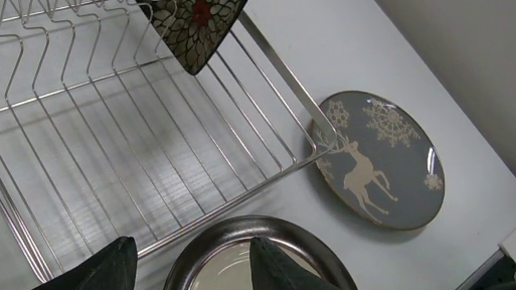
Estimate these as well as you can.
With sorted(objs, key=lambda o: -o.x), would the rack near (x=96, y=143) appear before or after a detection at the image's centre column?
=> after
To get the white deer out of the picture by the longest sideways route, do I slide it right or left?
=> left
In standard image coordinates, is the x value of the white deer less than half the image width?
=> no
